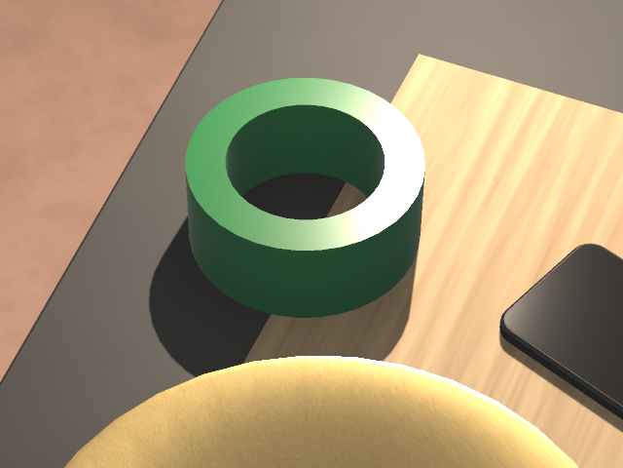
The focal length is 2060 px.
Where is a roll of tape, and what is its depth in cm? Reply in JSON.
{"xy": [305, 250], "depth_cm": 94.0}
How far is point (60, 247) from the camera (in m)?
1.927
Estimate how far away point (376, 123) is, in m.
0.995
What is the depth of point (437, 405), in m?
0.924
